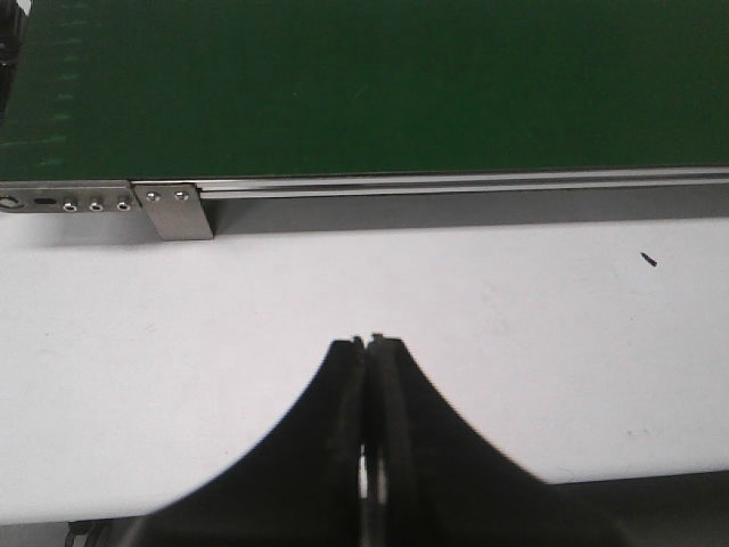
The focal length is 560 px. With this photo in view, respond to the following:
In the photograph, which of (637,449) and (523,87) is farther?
(523,87)

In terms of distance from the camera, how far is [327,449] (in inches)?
2.96

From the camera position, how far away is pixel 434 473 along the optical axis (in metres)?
0.069

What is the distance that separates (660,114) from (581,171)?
0.243 feet

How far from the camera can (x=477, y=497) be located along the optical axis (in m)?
0.063

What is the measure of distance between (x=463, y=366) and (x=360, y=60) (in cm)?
20.6

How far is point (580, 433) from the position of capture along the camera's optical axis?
33.8 cm

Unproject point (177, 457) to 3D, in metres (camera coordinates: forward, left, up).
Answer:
(0.317, 0.106, -0.118)

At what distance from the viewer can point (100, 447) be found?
12.46 inches

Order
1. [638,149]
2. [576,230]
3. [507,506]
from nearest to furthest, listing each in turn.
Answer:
[507,506] → [638,149] → [576,230]

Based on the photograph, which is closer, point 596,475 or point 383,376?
point 383,376

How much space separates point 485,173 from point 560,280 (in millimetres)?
102

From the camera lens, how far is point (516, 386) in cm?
34.8

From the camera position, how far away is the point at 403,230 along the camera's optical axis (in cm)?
39.0

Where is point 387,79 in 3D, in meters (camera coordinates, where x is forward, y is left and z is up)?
(0.359, -0.014, 0.108)

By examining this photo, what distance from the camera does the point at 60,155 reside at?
1.041ft

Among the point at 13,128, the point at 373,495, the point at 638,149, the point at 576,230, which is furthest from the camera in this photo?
the point at 576,230

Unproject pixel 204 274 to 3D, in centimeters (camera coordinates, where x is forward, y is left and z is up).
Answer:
(36.6, 10.5, -1.7)

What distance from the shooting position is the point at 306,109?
34.4 centimetres

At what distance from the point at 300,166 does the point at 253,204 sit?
3.04 inches

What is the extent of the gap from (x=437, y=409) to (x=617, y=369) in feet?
1.019

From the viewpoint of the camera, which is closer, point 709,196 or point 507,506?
point 507,506

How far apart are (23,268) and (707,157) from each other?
1.427 ft
